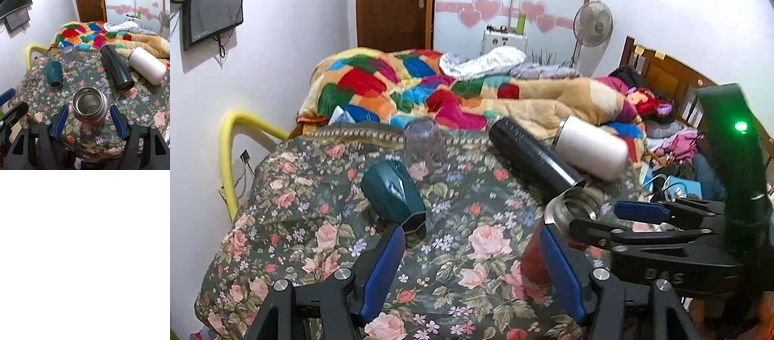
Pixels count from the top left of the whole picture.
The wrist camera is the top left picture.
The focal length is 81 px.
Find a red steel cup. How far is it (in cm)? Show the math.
Pixel: (90, 105)
Endpoints: (72, 102), (107, 109)
Size in pixels = sqrt((107 - 72)^2 + (109 - 102)^2) = 36 px
True size ≈ 5.3 cm
Depth = focal length * true size / size in pixels = 81 * 5.3 / 36 = 11.9 cm
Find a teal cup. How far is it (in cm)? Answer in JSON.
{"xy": [54, 75], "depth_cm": 25.7}
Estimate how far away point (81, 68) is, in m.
0.317
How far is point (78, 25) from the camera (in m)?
0.698
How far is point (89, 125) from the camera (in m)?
0.200
